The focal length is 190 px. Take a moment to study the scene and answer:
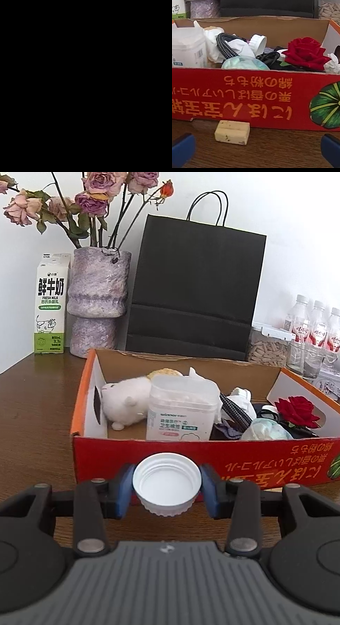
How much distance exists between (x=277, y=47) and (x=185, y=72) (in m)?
0.231

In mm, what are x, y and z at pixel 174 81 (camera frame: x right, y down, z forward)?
(-80, -3, 178)

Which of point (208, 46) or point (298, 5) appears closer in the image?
point (208, 46)

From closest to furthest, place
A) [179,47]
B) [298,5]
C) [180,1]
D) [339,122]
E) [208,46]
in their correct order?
[339,122] → [179,47] → [208,46] → [298,5] → [180,1]

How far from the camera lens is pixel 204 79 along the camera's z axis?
0.172m

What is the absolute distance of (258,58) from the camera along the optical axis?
254 millimetres

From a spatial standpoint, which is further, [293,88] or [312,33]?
[312,33]

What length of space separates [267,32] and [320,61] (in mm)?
174

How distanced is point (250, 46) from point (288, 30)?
13.1 cm

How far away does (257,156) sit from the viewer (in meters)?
0.171

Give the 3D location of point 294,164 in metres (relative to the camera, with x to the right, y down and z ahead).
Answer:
(0.035, 0.072, 0.161)

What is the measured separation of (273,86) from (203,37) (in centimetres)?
12.1

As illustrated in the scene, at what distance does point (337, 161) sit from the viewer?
100 mm

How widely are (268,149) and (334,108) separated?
0.074 metres

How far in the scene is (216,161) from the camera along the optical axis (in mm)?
165

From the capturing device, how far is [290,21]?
1.160 feet

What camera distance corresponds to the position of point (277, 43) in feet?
1.244

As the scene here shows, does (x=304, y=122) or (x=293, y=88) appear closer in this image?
(x=293, y=88)

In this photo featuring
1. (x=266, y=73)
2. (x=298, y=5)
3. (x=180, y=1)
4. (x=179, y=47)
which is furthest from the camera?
(x=180, y=1)

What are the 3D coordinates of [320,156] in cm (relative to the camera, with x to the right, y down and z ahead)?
(6.1, 6.8, 16.6)

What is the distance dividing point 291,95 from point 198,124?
109mm

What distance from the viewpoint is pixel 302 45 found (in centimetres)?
22.6

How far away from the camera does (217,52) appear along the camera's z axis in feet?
0.829
